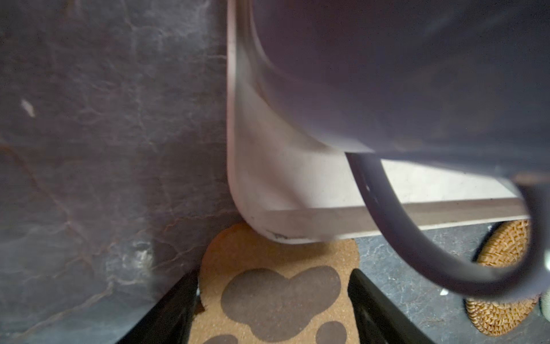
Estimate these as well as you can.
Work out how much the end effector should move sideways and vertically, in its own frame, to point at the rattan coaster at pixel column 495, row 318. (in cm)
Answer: To line the gripper up with the rattan coaster at pixel column 495, row 318 in its own frame, it should move 19.6 cm to the right and 9.6 cm down.
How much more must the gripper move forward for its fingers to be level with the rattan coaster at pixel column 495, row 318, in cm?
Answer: 3.3 cm more.
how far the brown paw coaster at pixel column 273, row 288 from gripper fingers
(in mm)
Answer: Around 12 mm to the brown paw coaster at pixel column 273, row 288.
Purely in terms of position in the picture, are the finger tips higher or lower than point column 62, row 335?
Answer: The finger tips are higher in the picture.
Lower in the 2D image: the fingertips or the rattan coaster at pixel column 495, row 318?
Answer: The rattan coaster at pixel column 495, row 318 is lower in the 2D image.
